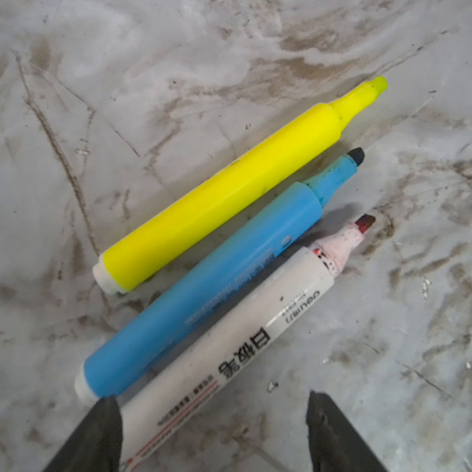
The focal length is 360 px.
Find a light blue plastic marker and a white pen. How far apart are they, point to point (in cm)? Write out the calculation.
Light blue plastic marker: at (154, 332), depth ≈ 11.5 cm
White pen: at (161, 407), depth ≈ 10.9 cm
Gap across the image ≈ 2.0 cm
Depth gap = 11.5 - 10.9 = 0.6 cm
Distance = √(gap across the image² + depth gap²) = √(2.0² + 0.6²) = 2.1 cm
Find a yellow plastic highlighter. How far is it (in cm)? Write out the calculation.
Location: (130, 261)
Opposite edges: (98, 284), (386, 81)
Span in the image = √((386 - 98)² + (284 - 81)²) = 352 px
Actual span ≈ 12.3 cm
Depth = focal length · actual span / span in the image = 360 · 12.3 / 352 = 12.6 cm
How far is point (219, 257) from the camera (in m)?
0.12
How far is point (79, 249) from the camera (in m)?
0.13
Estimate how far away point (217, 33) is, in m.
0.14
